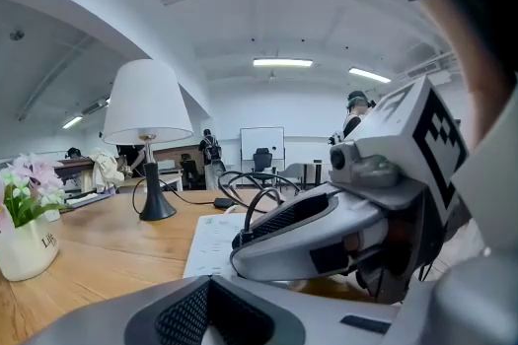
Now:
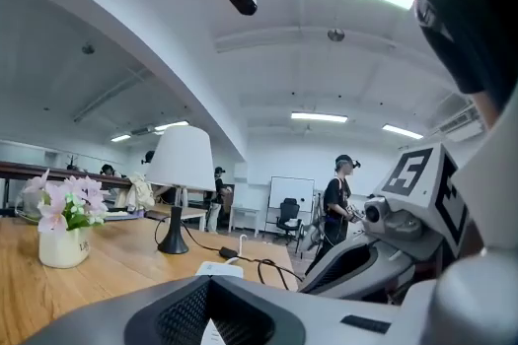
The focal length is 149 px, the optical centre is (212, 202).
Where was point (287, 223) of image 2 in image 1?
[263, 172]
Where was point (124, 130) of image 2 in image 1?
[74, 113]
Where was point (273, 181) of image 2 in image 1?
[243, 133]
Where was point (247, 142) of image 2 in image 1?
[209, 96]
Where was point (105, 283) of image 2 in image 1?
[84, 278]
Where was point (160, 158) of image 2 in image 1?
[116, 106]
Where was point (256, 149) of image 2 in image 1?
[220, 103]
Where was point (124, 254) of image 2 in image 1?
[102, 236]
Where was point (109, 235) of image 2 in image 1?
[80, 221]
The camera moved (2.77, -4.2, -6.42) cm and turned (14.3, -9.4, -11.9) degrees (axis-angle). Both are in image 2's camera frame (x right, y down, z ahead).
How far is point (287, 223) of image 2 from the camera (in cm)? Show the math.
Match in image 1: (263, 172)
Lens distortion: small
Corrected for the turn = (263, 172) rotated by (-14.3, 9.4, 11.9) degrees = (293, 223)
Parallax in x = 293 - 287 = 6 px, too small to triangulate
Depth by eye: about 356.5 cm
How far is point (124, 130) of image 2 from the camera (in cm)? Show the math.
Match in image 1: (74, 113)
Lens distortion: too large to triangulate
Depth by eye: about 473.2 cm
